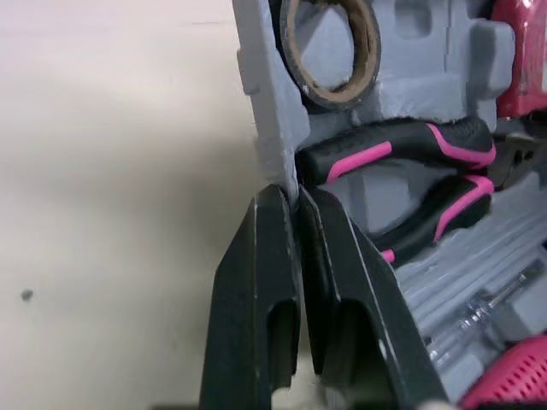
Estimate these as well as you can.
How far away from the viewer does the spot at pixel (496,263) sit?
approximately 5.6 inches

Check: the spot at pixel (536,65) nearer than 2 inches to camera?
no

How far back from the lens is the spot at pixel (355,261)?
approximately 2.5 inches

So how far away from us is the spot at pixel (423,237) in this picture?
approximately 4.7 inches

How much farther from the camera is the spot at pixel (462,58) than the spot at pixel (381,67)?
approximately 0.9 inches

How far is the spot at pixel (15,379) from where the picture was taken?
approximately 3.7 inches

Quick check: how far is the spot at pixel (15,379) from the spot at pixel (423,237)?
approximately 5.3 inches

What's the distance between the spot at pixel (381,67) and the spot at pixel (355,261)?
approximately 3.1 inches

